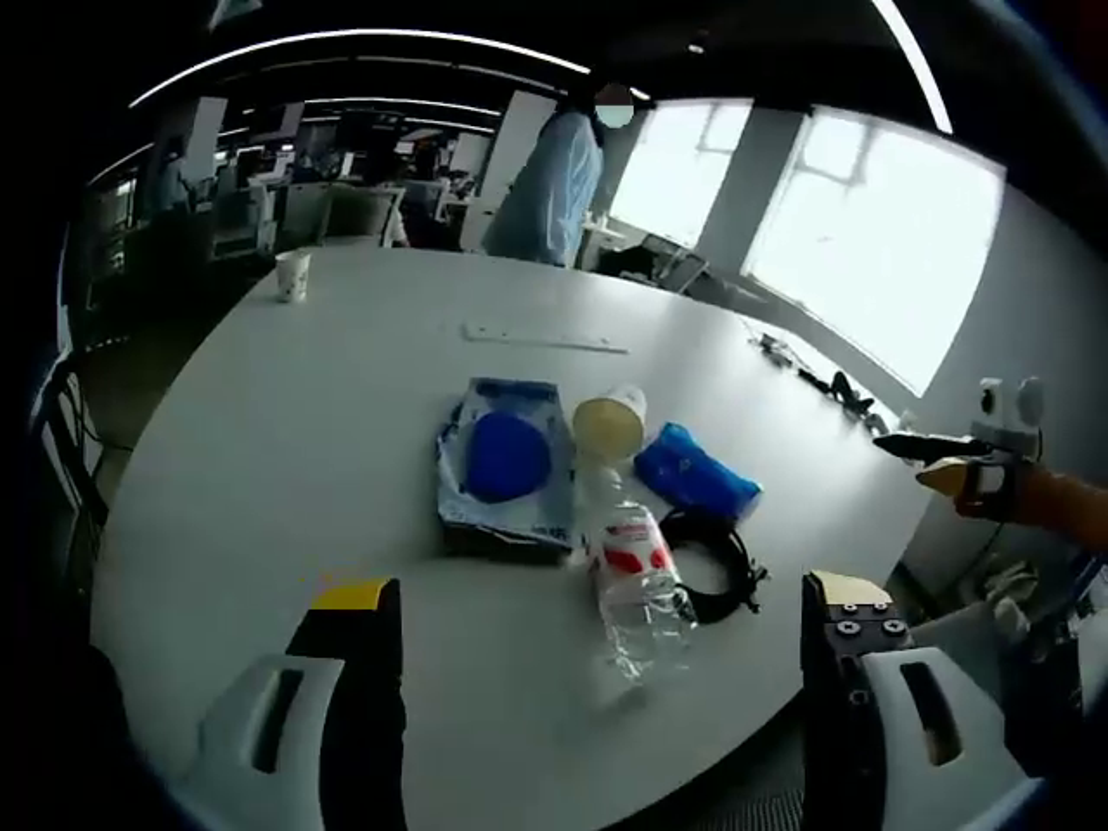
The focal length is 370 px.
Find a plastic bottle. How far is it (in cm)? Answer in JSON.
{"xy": [644, 605], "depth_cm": 20.6}
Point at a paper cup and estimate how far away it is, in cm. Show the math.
Pixel: (610, 423)
Edge pixels: (573, 424), (644, 424)
Size in the image = 644 - 573 = 71 px
Physical size ~ 7.4 cm
Distance from the camera = focal length * physical size / size in the image = 370 * 7.4 / 71 = 38.6 cm
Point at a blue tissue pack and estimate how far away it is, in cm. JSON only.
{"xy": [676, 466], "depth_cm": 39.2}
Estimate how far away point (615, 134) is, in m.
3.541
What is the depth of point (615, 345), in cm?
67.2
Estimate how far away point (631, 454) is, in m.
0.380
